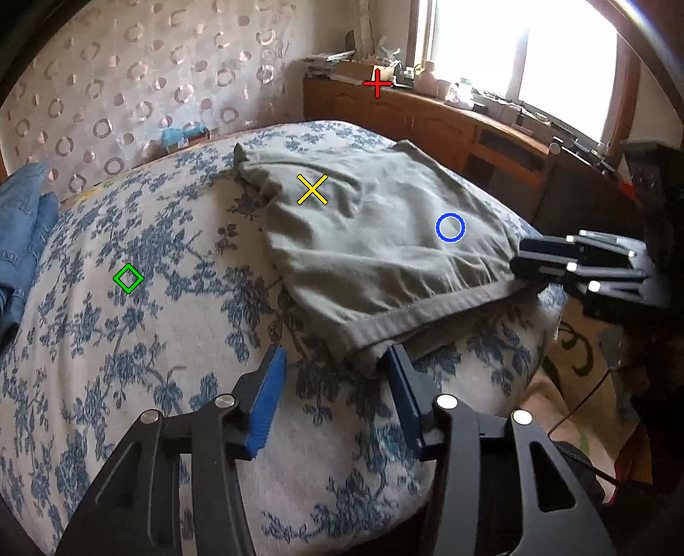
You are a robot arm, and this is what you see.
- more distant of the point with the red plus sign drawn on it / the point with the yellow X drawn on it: point with the red plus sign drawn on it
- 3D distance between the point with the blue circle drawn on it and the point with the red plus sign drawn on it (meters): 1.607
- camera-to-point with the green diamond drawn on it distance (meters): 0.152
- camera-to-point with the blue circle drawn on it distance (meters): 0.192
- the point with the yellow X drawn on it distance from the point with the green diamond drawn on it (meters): 0.155
